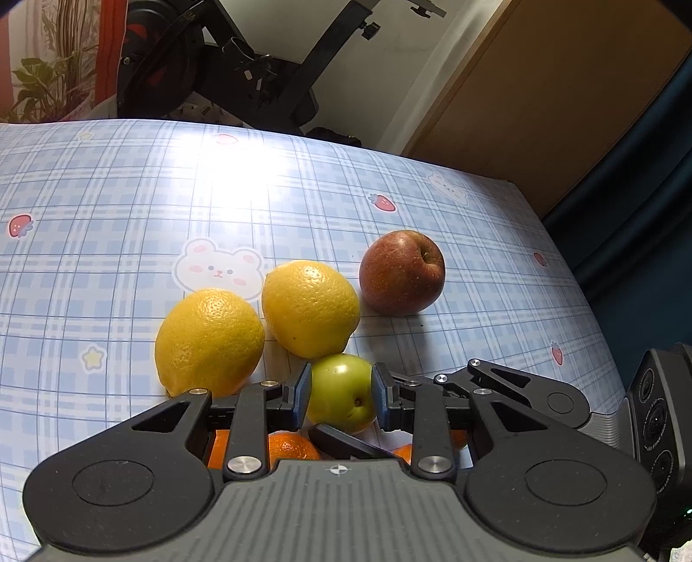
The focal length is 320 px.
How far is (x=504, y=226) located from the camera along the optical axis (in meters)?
0.416

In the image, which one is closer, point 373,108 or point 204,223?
point 204,223

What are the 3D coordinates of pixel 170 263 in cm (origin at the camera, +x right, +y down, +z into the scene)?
(-12.2, -1.7, 20.1)

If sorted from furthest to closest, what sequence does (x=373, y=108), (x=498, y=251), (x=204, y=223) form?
1. (x=373, y=108)
2. (x=498, y=251)
3. (x=204, y=223)

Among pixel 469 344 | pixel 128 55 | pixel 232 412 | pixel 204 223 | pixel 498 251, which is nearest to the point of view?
pixel 232 412

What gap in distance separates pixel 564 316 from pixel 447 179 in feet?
0.818

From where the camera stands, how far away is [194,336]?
0.133m

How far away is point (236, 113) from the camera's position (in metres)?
0.857

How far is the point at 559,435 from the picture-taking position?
0.060m

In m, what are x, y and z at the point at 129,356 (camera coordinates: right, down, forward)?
(-0.129, 0.040, 0.158)

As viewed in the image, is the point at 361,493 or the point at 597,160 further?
the point at 597,160

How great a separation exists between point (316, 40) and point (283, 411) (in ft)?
3.921

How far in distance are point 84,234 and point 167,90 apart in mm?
921

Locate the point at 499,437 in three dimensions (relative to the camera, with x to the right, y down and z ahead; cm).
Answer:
(3.6, 3.5, 6.5)

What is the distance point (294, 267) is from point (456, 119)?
18.06 inches

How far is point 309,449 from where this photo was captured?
148 mm

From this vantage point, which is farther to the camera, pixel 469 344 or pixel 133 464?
pixel 469 344

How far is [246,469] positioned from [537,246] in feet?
1.641

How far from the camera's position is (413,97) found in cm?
89.8

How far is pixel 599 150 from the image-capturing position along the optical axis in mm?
431

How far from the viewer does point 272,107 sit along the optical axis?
812mm

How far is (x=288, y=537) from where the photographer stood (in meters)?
0.041

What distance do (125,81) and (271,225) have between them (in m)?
1.021
